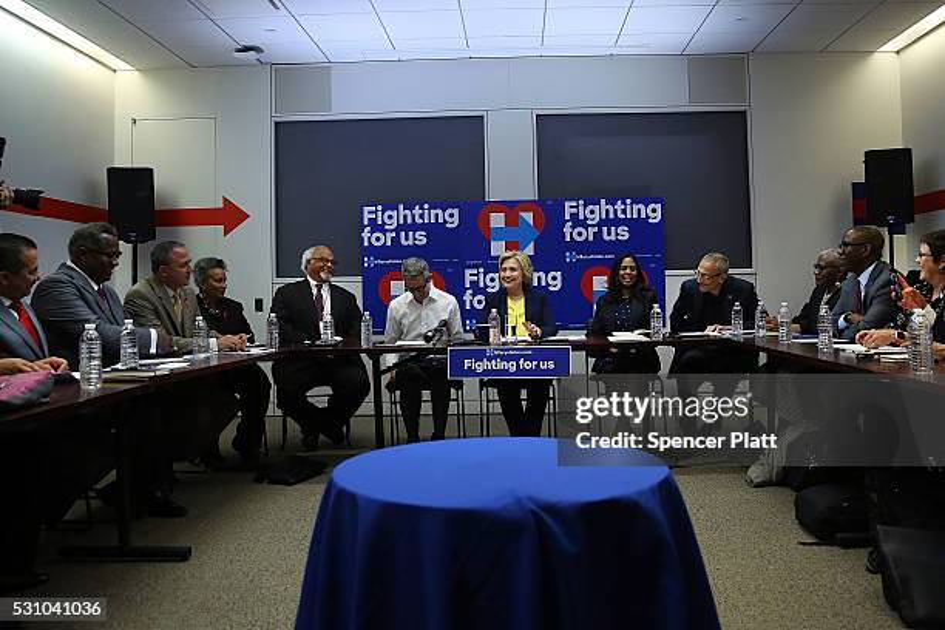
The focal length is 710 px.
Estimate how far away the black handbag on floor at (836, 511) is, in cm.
271.9
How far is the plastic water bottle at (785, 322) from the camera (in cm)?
383.2
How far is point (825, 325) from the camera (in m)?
3.35
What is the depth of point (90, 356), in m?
2.47
